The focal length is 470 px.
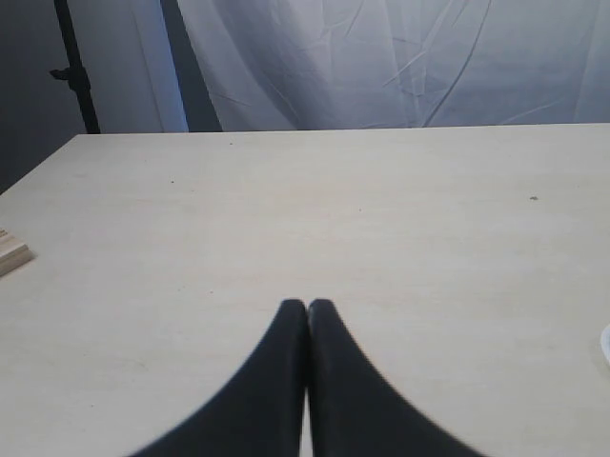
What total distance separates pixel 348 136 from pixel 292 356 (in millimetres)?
594

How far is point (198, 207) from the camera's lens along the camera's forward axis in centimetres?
52.4

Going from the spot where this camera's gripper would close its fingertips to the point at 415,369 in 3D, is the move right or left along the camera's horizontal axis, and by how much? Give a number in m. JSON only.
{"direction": "right", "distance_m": 0.074}

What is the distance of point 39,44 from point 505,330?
0.919m

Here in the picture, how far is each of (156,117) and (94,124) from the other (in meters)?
0.252

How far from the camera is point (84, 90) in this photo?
78.5 centimetres

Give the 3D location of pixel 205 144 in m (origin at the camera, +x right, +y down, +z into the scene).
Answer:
(-0.140, -0.090, 0.672)

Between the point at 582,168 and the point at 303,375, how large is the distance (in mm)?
553

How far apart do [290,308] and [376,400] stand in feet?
0.128

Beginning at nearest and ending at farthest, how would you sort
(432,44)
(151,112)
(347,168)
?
(347,168) → (432,44) → (151,112)

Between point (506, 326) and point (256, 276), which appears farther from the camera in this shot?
point (256, 276)

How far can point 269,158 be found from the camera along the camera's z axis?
62.0cm

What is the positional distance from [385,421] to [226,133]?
655 mm

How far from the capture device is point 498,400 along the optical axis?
29.9 centimetres

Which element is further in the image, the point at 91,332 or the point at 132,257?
the point at 132,257

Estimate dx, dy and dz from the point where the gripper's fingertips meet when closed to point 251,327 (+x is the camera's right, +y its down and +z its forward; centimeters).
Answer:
(-4.2, 6.1, 24.6)

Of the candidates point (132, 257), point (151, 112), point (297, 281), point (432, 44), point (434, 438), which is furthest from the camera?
point (151, 112)

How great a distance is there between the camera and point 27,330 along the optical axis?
37.6cm

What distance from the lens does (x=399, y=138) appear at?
64.7 cm

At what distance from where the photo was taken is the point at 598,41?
72.5cm

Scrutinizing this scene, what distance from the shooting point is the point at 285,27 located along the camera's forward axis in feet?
2.646

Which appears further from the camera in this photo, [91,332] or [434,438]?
[91,332]

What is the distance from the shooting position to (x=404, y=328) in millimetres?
353

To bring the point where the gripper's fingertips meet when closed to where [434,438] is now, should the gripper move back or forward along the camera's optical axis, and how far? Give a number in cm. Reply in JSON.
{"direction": "back", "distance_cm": 5.6}

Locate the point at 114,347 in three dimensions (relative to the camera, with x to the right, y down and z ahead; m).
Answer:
(-0.142, 0.106, 0.355)

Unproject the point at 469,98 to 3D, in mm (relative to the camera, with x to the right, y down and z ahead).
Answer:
(283, -186, 807)

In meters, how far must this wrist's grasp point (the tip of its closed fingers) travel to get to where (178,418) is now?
0.225
